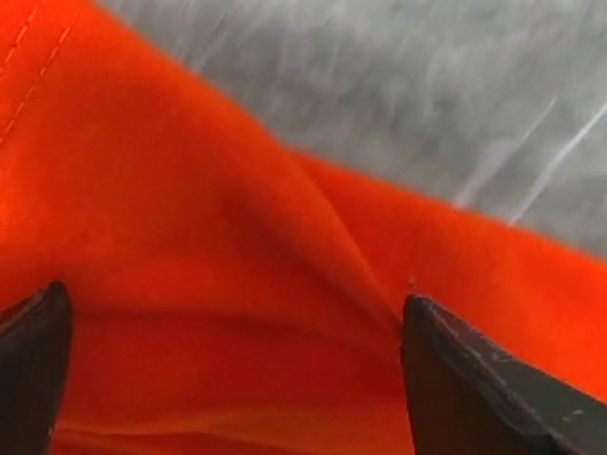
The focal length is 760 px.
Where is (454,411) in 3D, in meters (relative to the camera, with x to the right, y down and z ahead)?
(0.021, 0.026, 0.110)

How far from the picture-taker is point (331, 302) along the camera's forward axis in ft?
0.560

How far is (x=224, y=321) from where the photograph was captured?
0.167m

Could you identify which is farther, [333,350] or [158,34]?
[333,350]

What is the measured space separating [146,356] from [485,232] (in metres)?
0.079

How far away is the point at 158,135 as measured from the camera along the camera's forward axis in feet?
0.498

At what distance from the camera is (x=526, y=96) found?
0.166 m

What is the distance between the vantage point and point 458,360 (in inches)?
4.31

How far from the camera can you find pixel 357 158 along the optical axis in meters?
0.161

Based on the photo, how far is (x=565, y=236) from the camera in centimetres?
17.8

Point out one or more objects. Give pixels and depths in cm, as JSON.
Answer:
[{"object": "orange cloth", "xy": [228, 391], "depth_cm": 16.9}]

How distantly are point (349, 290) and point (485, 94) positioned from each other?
5.1cm

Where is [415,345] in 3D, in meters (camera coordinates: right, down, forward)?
(0.020, 0.021, 0.137)

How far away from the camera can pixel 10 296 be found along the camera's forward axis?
0.500 feet

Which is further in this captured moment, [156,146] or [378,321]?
[378,321]

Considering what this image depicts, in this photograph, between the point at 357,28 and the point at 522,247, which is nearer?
the point at 357,28

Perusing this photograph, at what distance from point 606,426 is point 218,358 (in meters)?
0.098

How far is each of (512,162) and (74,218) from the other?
95 millimetres
